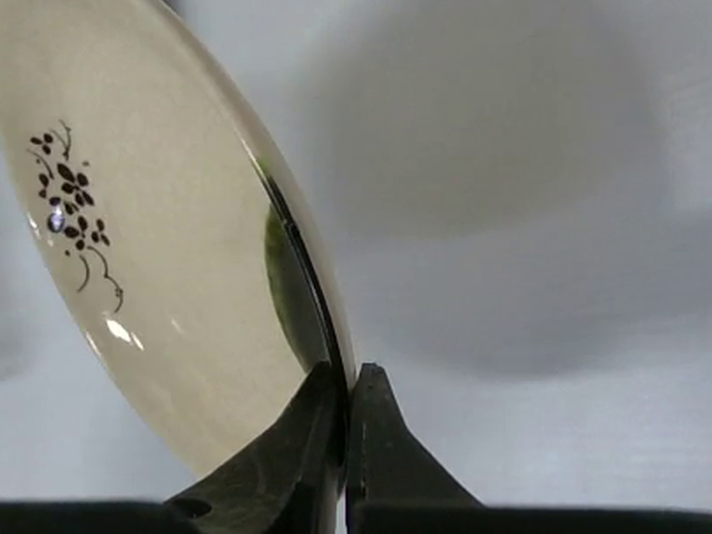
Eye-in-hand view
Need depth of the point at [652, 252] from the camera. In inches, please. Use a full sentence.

The z-distance from the camera to the point at [652, 252] is 8.7 inches.

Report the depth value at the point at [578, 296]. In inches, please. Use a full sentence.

The point at [578, 296] appears at a camera distance of 9.4 inches.

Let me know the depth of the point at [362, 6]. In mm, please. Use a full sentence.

The distance from the camera to the point at [362, 6] is 263 millimeters.

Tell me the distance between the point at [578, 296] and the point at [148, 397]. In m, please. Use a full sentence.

Measured point to point, the point at [578, 296] and the point at [148, 397] are 0.148 meters apart.

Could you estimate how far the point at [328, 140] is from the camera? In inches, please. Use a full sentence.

The z-distance from the camera to the point at [328, 140] is 11.2 inches.

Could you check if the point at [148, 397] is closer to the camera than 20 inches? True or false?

true

